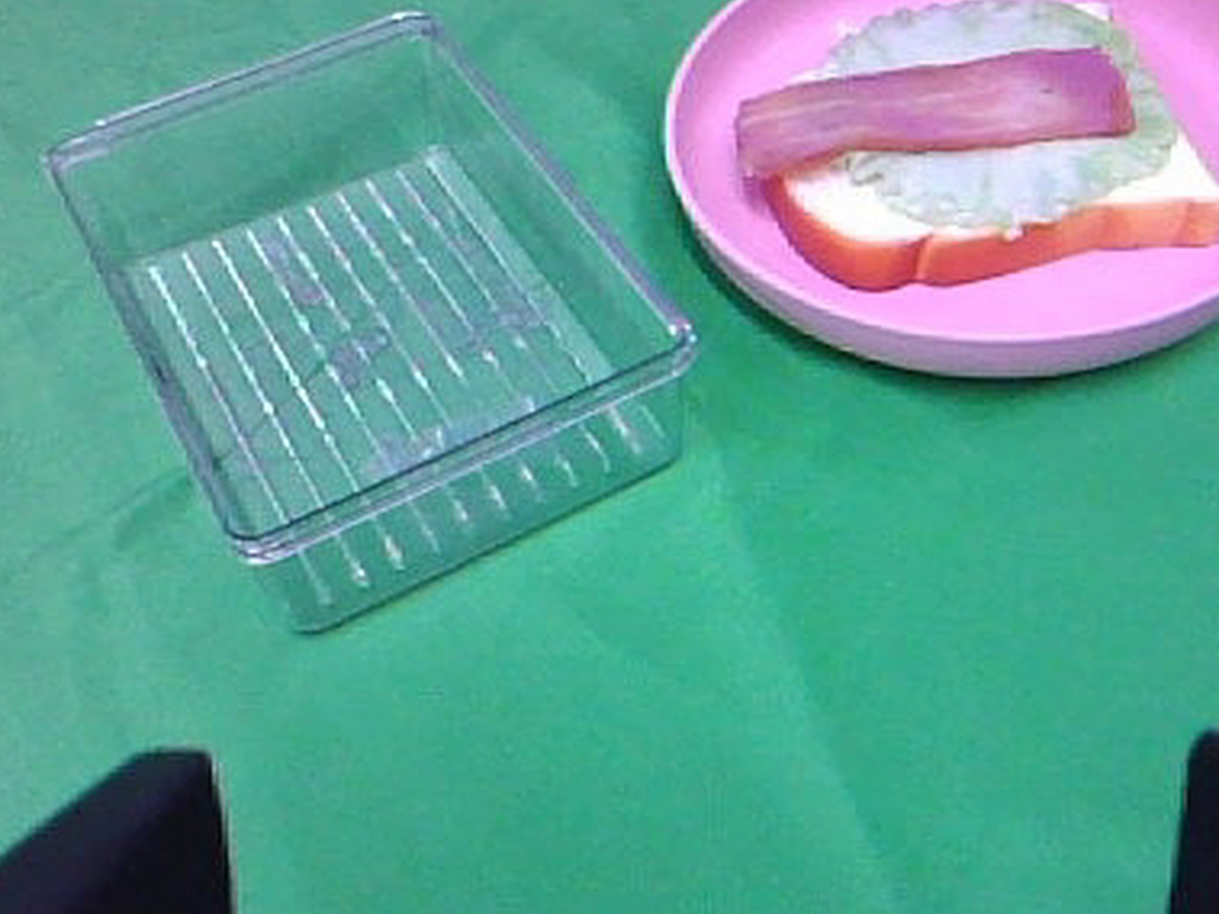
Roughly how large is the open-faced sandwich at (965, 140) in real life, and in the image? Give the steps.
Physical size: about 13.7 cm
Endpoints: (749, 174), (1168, 109)
Size in the image = sqrt((1168 - 749)^2 + (174 - 109)^2) = 424 px
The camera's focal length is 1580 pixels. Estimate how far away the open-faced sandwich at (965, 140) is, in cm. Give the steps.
Depth = focal length * physical size / size in the image = 1580 * 13.7 / 424 = 51.1 cm
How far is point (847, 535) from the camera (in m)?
0.442
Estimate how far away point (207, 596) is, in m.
0.441
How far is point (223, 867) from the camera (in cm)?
12.0
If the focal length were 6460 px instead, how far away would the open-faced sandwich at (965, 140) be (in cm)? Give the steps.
Depth = focal length * physical size / size in the image = 6460 * 13.7 / 424 = 208.7 cm
